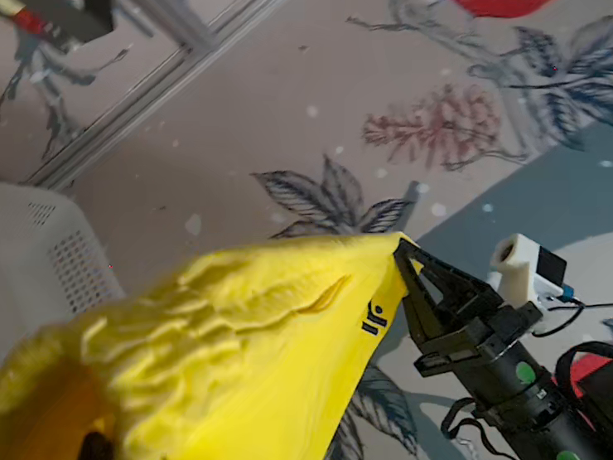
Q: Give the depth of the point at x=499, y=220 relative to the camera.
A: Around 84.1 centimetres.
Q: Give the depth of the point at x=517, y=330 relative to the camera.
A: Around 52.9 centimetres.
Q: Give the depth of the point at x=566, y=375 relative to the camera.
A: Around 58.2 centimetres.
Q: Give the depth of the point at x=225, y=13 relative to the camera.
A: Around 90.3 centimetres.
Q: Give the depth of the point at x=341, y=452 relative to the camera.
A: Around 87.4 centimetres.
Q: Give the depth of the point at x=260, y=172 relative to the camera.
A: Around 90.3 centimetres.
